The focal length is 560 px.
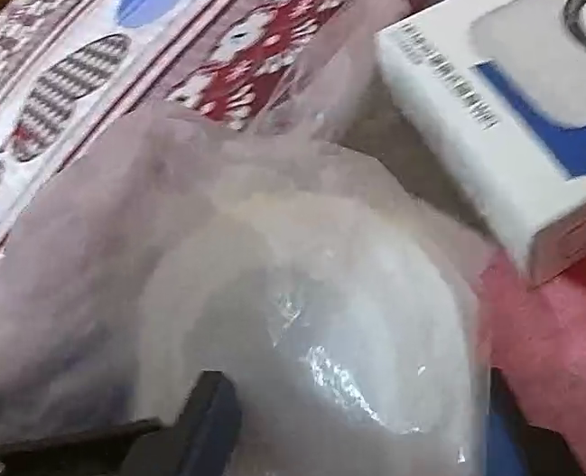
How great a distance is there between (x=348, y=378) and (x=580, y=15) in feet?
0.36

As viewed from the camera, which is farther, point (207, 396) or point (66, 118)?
point (66, 118)

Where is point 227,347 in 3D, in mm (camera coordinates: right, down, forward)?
(-15, 24, 122)

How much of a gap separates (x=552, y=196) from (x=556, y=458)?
0.174 ft

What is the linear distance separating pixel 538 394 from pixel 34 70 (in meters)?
0.32

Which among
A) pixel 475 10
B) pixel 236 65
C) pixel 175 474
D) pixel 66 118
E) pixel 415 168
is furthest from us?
pixel 66 118

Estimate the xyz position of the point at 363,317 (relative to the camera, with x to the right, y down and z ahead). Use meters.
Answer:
(0.014, 0.016, 0.110)

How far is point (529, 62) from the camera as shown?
0.12m

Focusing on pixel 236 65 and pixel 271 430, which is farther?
pixel 236 65

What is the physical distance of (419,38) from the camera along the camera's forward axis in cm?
13.8

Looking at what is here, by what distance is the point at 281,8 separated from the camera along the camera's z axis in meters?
0.23

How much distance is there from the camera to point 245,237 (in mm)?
126

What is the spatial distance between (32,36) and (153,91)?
17.2 centimetres

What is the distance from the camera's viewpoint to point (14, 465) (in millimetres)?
104

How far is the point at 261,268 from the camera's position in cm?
12.2

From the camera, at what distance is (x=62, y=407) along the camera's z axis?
0.427 feet

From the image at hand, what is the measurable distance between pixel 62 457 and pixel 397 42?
13.2cm

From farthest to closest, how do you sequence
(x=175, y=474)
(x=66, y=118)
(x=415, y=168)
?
(x=66, y=118) → (x=415, y=168) → (x=175, y=474)

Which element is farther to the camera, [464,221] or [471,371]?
[464,221]

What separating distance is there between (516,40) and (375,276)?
0.236 ft

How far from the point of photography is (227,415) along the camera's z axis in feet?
0.36

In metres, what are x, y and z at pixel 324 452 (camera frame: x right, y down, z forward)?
(0.006, 0.044, 0.107)

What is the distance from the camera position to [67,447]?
11.2cm
